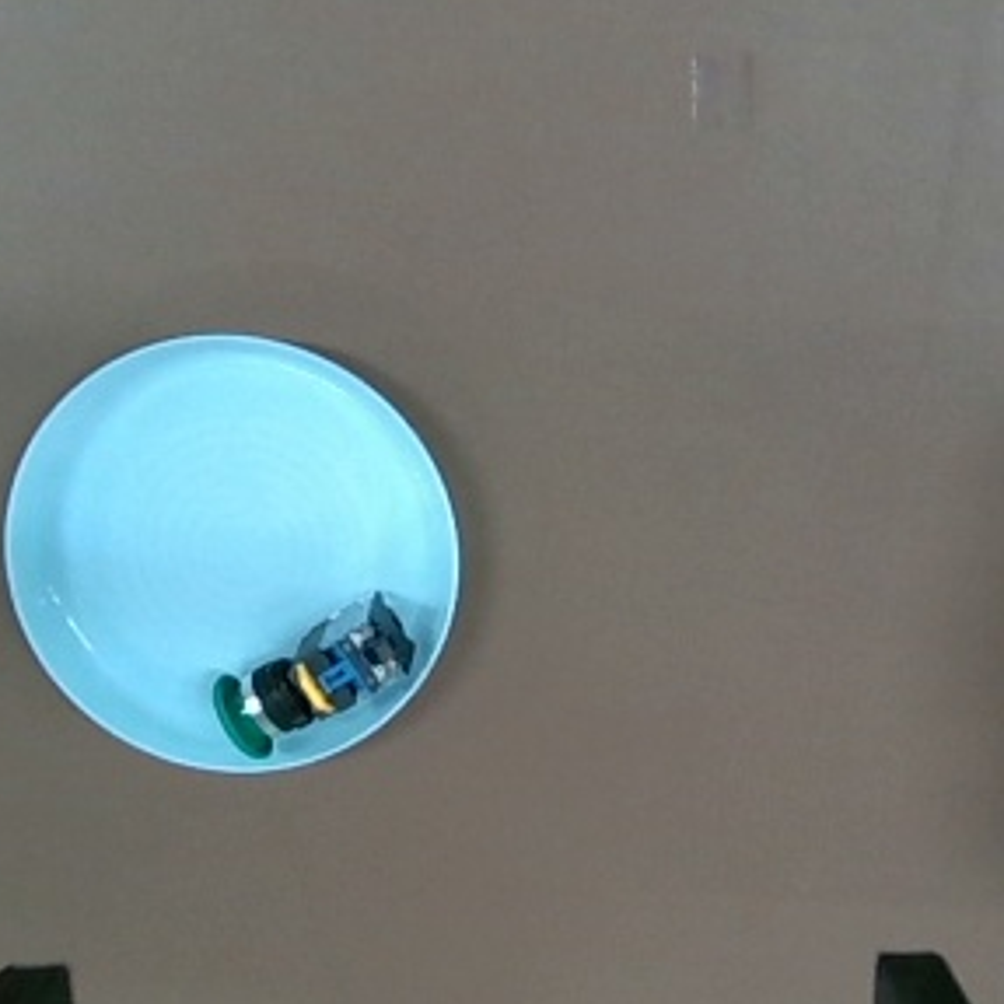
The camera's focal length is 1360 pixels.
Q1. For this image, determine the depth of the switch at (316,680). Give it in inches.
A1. 21.8in

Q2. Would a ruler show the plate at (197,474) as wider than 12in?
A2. no

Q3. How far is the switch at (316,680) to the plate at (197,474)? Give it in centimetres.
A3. 10.0cm

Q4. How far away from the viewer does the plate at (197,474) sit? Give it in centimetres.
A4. 56.8cm

